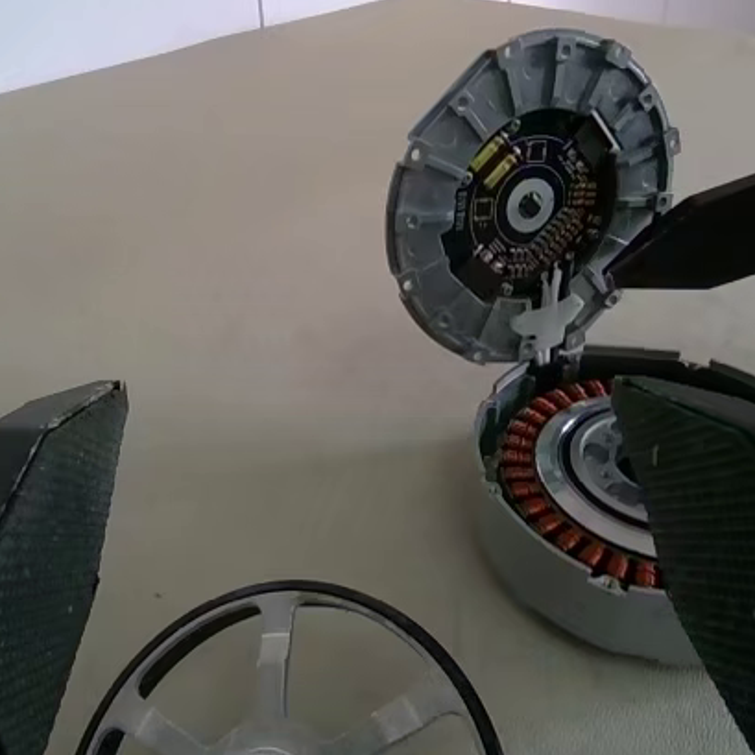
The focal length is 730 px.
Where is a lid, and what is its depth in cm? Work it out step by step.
Position in the image: (538, 167)
Edges: (441, 344), (613, 41)
Size in pixels = sqrt((613 - 441)^2 + (344 - 41)^2) = 348 px
Actual size: about 8.3 cm
Depth = focal length * actual size / size in pixels = 730 * 8.3 / 348 = 17.4 cm
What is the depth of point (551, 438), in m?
0.19
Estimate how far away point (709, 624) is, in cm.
8.0
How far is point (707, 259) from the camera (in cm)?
18.2
